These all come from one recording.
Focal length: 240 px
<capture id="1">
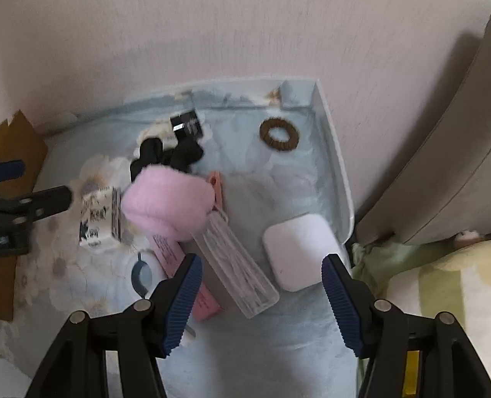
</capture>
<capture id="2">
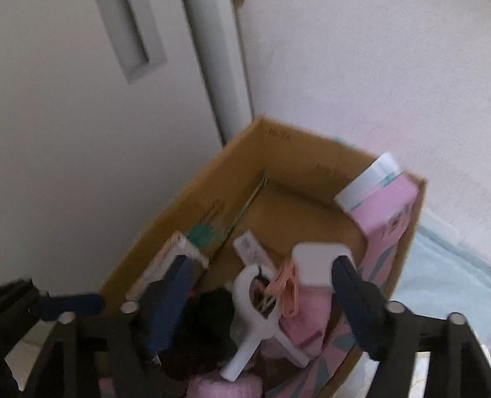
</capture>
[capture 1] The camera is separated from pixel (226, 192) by 8.9 in.
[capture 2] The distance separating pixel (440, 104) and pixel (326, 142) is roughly 4.5 in.
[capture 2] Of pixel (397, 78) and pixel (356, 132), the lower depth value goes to pixel (397, 78).
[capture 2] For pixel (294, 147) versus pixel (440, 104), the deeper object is pixel (294, 147).
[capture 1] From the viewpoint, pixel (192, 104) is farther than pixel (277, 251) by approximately 3.9 in.
